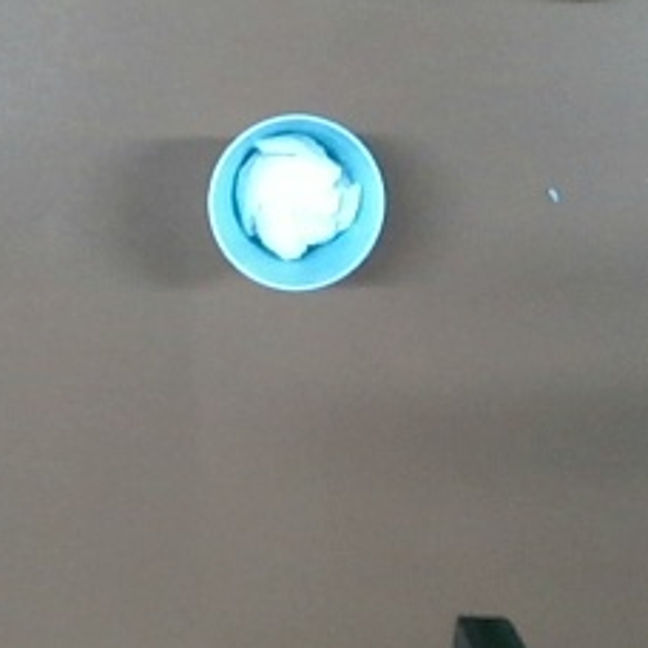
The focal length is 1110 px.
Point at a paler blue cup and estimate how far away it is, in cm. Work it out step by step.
Location: (333, 260)
Edge pixels: (208, 203), (385, 203)
Apparent size = 385 − 208 = 177 px
Actual size ≈ 8.4 cm
Distance = focal length × actual size / apparent size = 1110 × 8.4 / 177 = 52.7 cm
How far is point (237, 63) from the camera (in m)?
0.562
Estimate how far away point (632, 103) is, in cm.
55.7
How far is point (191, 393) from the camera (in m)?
0.580
